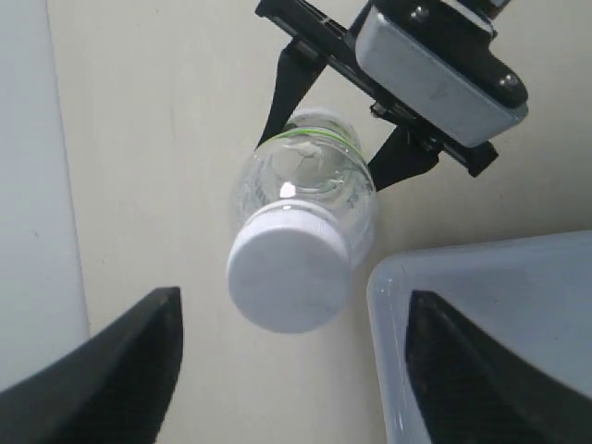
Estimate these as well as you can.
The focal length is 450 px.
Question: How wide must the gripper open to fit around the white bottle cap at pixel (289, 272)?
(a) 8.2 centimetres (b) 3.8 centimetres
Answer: (b) 3.8 centimetres

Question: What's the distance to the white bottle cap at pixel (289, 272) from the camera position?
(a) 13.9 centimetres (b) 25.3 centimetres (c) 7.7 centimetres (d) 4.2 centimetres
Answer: (a) 13.9 centimetres

